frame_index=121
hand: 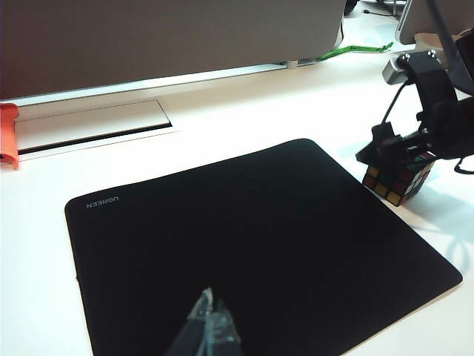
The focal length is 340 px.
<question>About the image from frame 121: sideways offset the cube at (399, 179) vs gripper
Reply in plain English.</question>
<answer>The lateral offset of the cube at (399, 179) from the gripper fingertips is 20.0 cm to the right.</answer>
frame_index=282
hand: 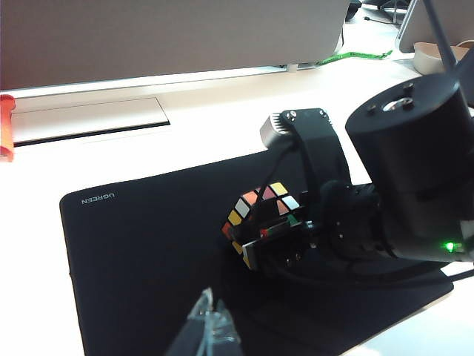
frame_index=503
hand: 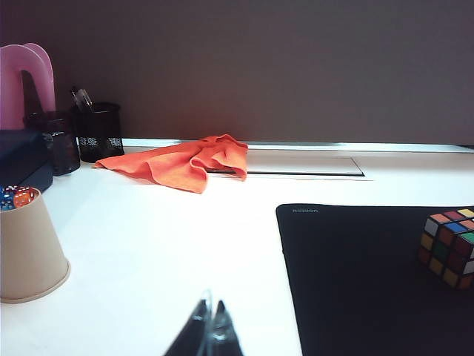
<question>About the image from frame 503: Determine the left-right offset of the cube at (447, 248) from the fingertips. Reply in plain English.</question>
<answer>Laterally, the cube at (447, 248) lies away from the gripper tips by 21.6 cm to the right.</answer>
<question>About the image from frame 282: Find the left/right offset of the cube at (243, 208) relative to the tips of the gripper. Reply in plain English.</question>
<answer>With respect to the gripper tips, the lateral displacement of the cube at (243, 208) is 0.7 cm to the right.</answer>
